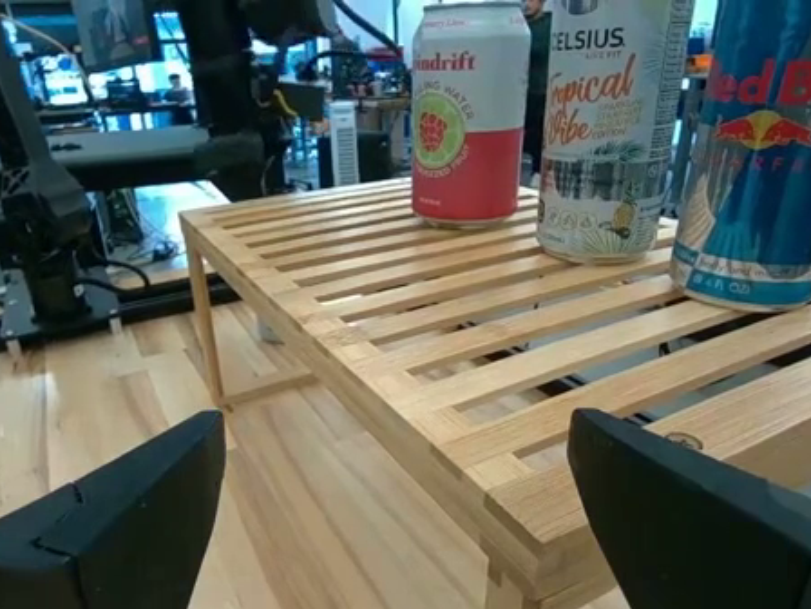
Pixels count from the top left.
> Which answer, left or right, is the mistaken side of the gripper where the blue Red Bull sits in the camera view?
left
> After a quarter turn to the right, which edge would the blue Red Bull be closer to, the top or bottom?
bottom
